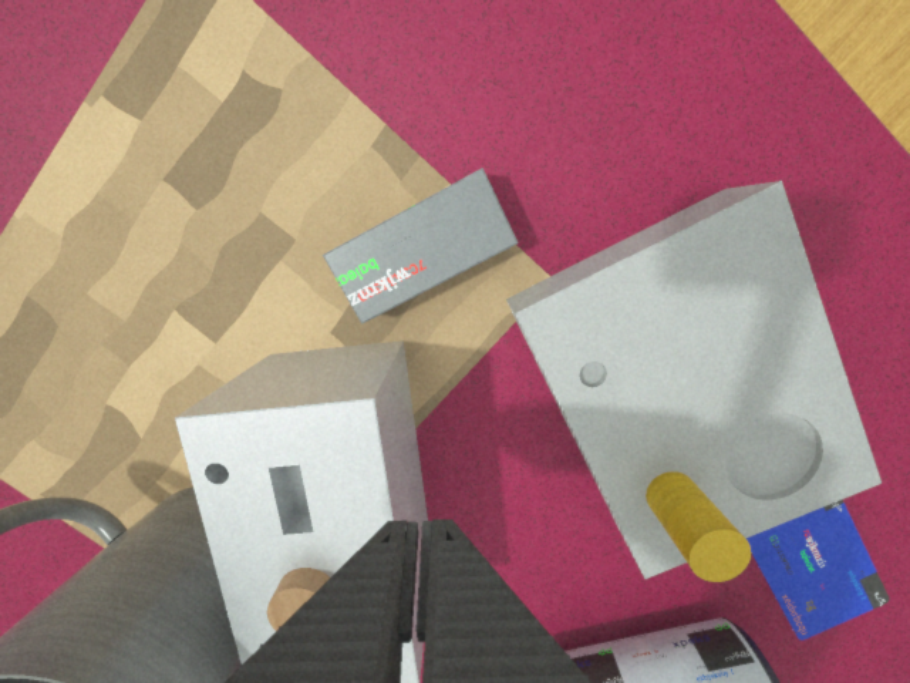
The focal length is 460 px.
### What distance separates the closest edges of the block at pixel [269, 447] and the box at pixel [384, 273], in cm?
About 1.5 centimeters

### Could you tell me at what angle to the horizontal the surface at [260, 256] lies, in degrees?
About 0 deg

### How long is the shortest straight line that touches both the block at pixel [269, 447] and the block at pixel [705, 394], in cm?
About 5.4 centimeters

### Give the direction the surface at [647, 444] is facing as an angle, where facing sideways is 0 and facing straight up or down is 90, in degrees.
About 90 deg

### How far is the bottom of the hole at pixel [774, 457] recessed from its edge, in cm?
About 0.4 centimeters

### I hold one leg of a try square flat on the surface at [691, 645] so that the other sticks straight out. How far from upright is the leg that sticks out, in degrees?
About 80 deg

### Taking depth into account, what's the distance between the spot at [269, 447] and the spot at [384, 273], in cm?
About 8.3 centimeters

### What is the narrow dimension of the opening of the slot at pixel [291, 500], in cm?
About 1.1 centimeters

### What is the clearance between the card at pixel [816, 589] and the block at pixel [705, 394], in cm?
About 2.8 centimeters

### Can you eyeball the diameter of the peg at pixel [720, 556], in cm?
About 2.2 centimeters

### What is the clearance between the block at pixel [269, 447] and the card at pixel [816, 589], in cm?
About 16.9 centimeters

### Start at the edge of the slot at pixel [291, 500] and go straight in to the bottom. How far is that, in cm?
About 1.2 centimeters

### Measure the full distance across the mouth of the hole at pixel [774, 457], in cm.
About 4.1 centimeters

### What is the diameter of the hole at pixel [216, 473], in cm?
About 0.8 centimeters

